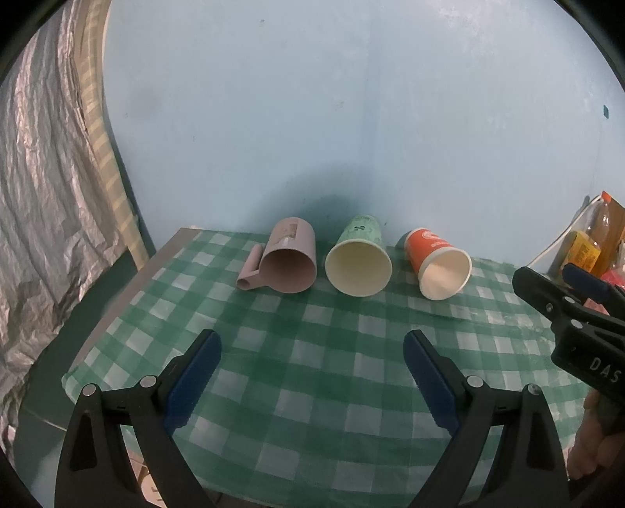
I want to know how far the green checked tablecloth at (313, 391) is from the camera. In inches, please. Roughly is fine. approx. 9 in
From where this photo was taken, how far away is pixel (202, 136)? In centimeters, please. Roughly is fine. approx. 35 cm
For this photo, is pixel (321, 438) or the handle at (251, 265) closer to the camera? pixel (321, 438)
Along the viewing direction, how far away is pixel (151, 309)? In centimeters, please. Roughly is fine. approx. 28 cm
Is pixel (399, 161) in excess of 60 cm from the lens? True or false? false
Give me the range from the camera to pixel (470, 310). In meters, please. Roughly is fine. approx. 0.31 m
